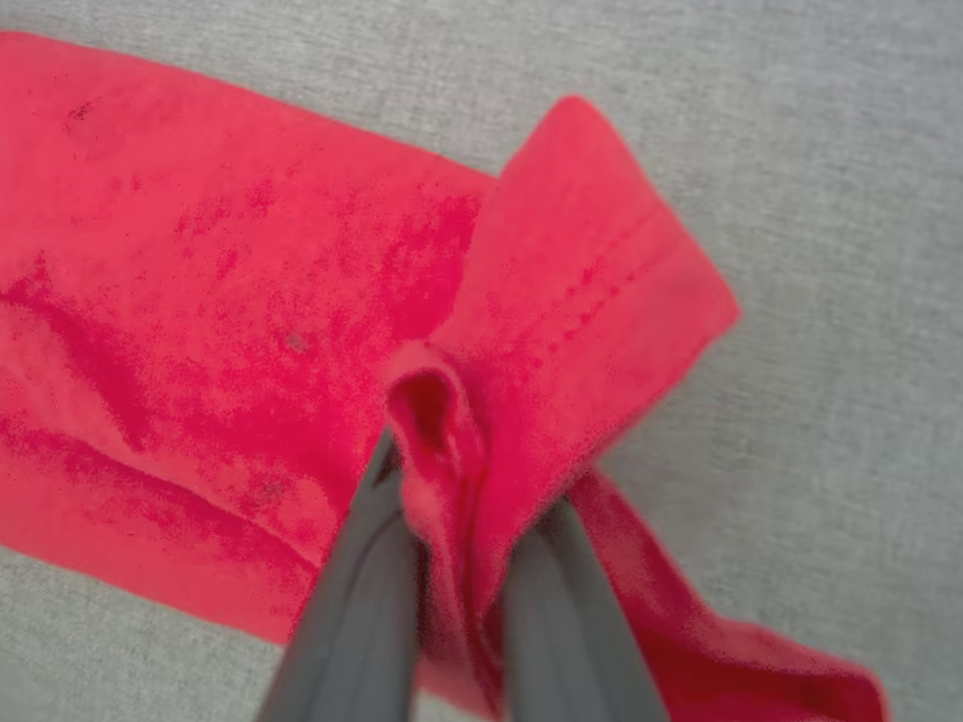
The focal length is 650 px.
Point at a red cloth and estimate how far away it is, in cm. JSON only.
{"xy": [172, 283], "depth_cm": 17.8}
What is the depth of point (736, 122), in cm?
16.1
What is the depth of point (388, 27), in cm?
17.7
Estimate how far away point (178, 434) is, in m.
0.17
